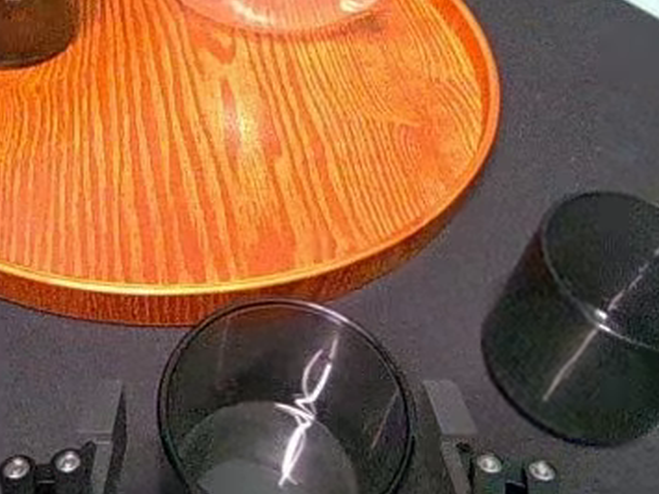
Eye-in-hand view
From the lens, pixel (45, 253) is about 0.27 m away.
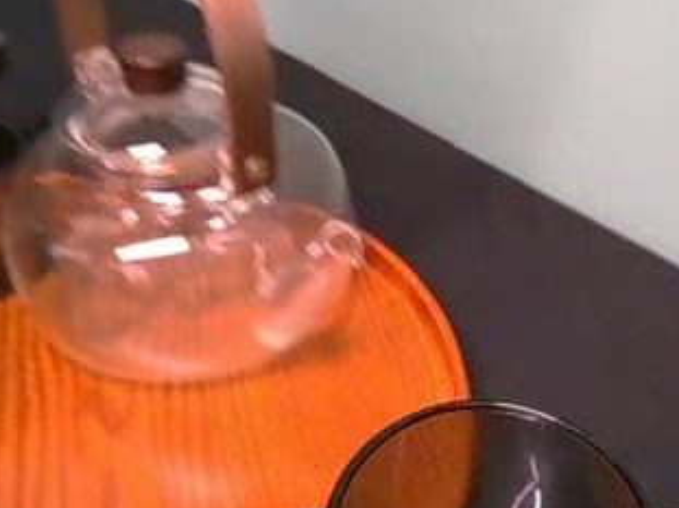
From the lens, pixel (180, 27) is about 0.70 m away.
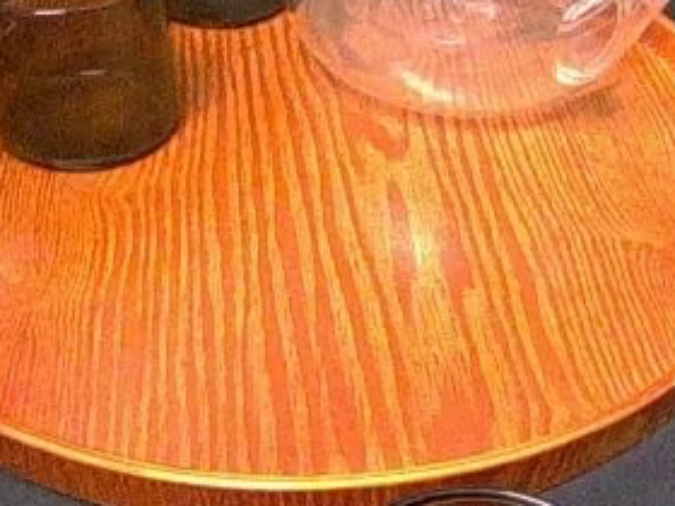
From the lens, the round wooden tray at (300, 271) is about 0.31 m away.
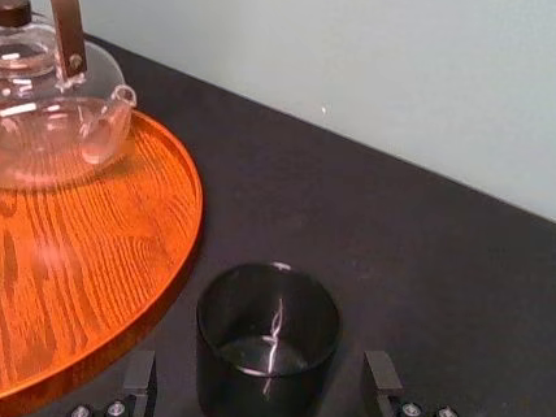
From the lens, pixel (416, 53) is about 0.41 m away.
